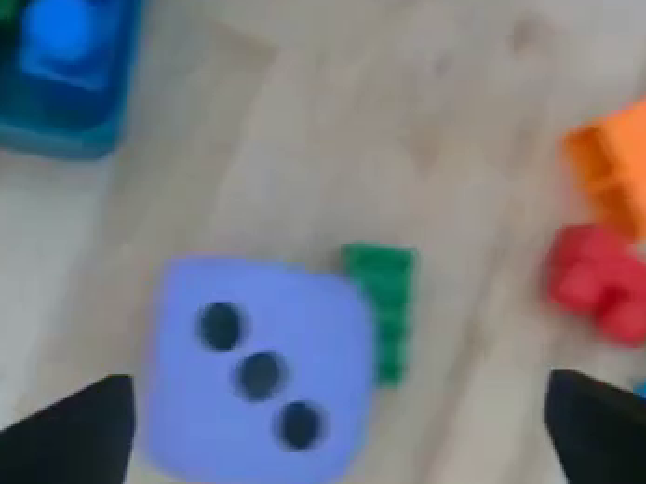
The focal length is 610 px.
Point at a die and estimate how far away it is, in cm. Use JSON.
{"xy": [255, 375], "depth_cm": 20.3}
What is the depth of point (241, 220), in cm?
28.4
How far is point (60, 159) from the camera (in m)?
0.267
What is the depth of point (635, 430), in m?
0.082
